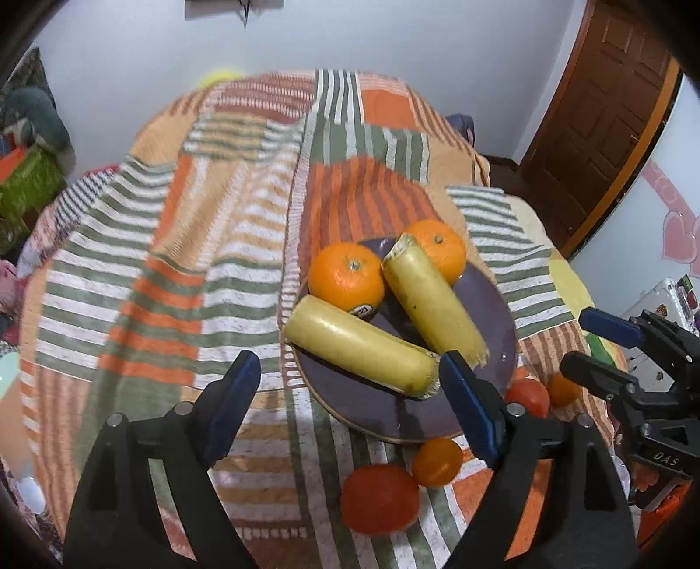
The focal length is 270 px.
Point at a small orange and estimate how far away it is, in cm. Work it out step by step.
Location: (436, 237)
Edges: (420, 220), (463, 271)
Size in pixels = √((463 − 420)² + (271 − 220)²) = 67 px
True size ≈ 5.8 cm
Distance = focal length × true size ÷ size in pixels = 270 × 5.8 ÷ 67 = 23.4 cm
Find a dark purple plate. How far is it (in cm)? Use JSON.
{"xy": [368, 408], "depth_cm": 17.2}
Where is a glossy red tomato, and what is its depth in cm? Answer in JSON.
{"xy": [528, 392], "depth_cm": 16.2}
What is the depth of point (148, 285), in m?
0.189
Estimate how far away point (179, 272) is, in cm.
22.2
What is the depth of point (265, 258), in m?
0.245
